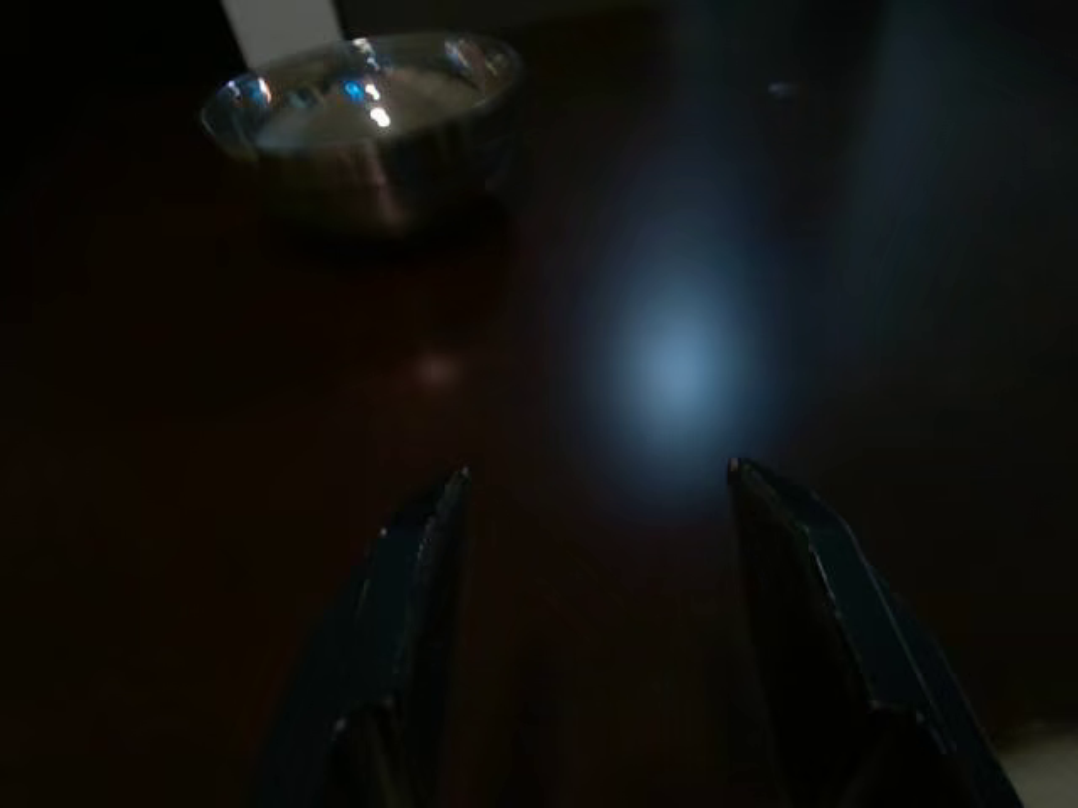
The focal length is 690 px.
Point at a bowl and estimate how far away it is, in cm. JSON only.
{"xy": [362, 115], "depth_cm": 36.9}
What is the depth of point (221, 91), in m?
0.34
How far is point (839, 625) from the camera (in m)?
0.07
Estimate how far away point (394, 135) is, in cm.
27.4
